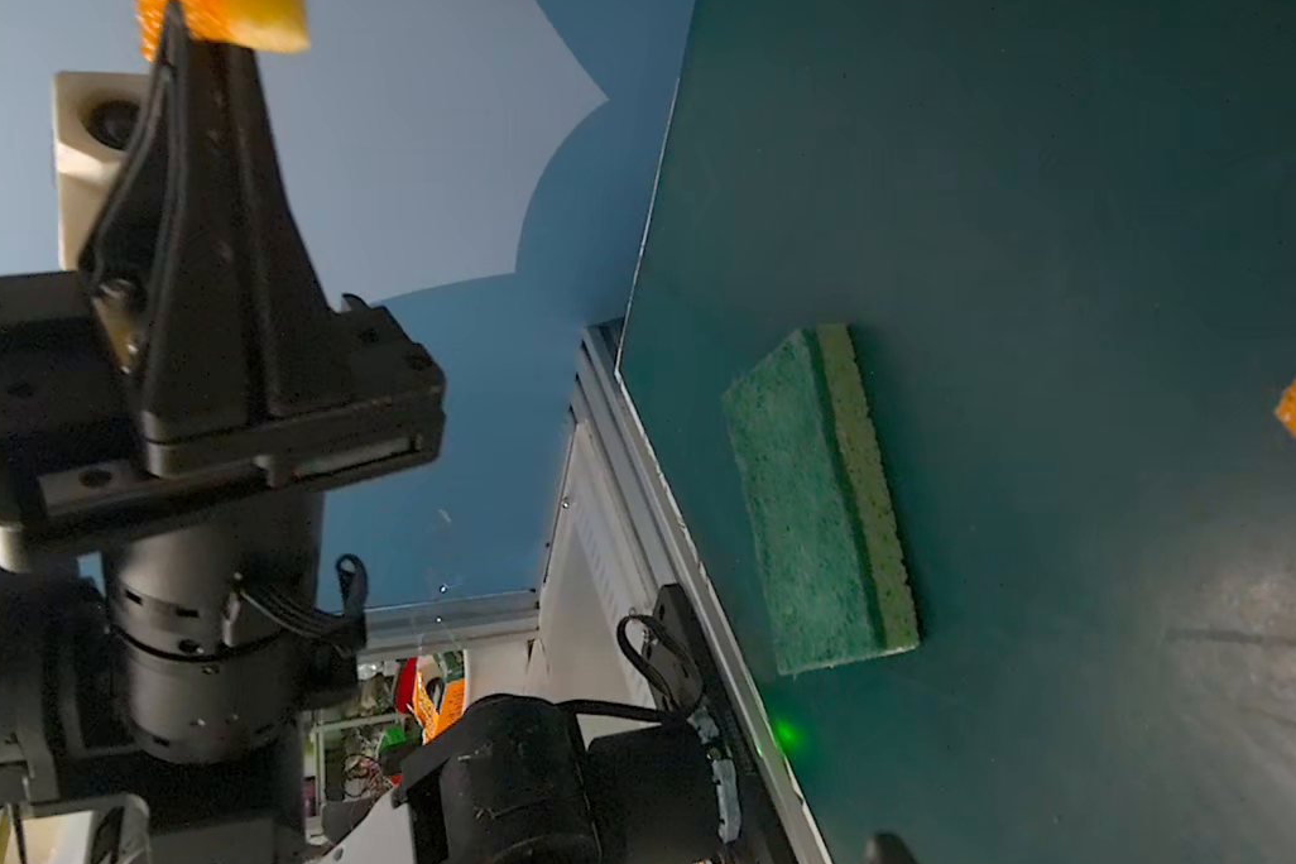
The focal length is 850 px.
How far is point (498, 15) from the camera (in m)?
0.491
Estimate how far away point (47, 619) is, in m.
0.223
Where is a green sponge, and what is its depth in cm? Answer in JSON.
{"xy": [793, 407], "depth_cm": 32.9}
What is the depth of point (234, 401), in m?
0.175
